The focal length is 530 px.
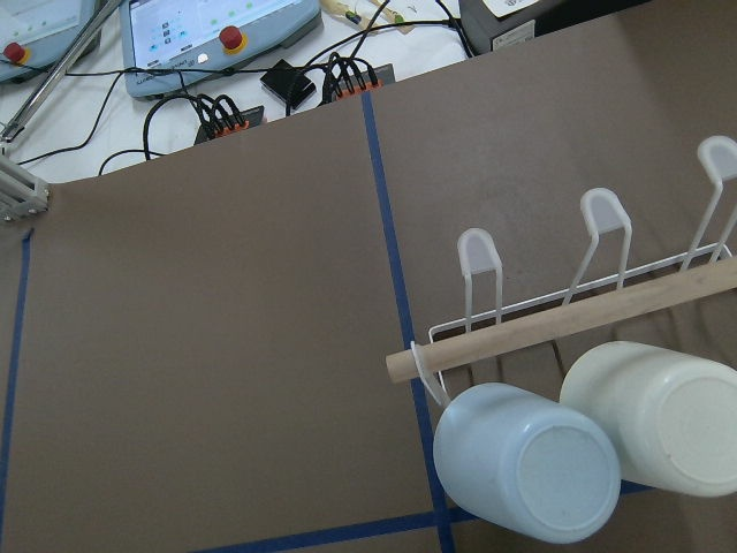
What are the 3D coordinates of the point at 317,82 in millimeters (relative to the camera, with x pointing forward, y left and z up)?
(691, 68, 250)

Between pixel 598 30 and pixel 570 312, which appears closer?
pixel 570 312

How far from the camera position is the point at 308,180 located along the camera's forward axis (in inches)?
20.54

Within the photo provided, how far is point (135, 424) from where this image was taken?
47.5cm

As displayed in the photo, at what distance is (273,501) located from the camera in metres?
0.419

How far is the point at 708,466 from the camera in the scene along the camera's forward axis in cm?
22.2

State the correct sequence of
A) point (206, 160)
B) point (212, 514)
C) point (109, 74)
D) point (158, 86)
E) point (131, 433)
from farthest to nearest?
point (109, 74), point (158, 86), point (206, 160), point (131, 433), point (212, 514)

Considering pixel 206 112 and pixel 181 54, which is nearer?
pixel 206 112

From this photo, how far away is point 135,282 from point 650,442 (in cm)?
47.1

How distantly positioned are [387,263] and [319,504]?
0.665ft

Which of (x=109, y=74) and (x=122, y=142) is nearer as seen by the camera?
(x=122, y=142)

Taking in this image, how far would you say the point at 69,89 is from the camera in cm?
82.5

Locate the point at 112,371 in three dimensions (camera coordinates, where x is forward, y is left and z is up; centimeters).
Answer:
(50.1, 24.2, -9.1)

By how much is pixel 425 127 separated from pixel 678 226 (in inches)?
9.20

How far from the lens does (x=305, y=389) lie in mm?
445

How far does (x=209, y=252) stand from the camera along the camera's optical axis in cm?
52.1

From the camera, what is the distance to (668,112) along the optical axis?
0.450 meters

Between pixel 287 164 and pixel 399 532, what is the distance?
0.349 metres

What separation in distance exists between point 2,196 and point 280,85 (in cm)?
34.6

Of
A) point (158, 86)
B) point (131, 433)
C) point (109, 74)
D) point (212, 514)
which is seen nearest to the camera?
point (212, 514)

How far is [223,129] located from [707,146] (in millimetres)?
543

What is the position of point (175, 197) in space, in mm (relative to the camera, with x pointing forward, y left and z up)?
(557, 203, 81)

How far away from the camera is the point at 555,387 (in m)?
0.396
